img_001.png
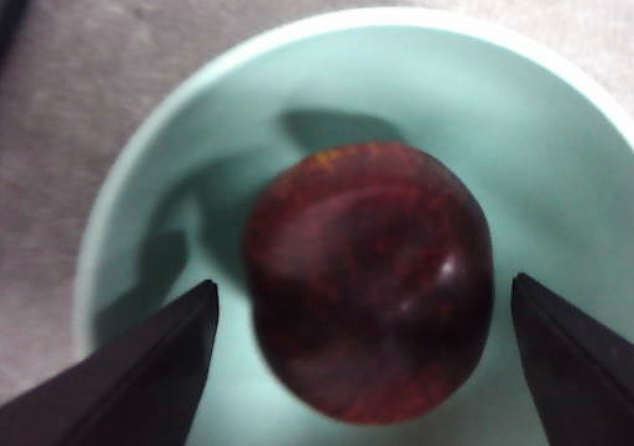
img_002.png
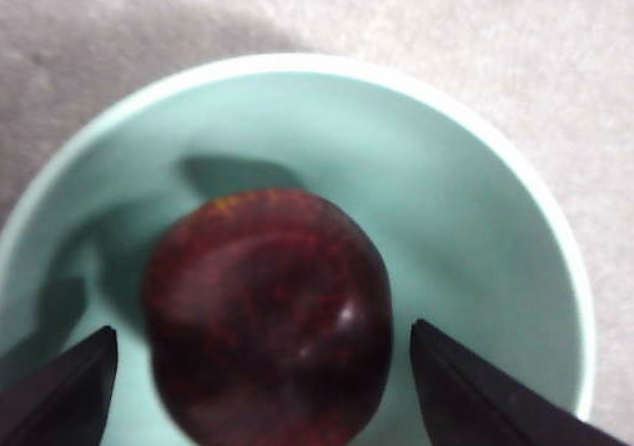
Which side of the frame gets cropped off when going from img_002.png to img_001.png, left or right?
right

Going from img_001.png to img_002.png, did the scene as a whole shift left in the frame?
yes

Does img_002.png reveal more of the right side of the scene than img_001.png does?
yes

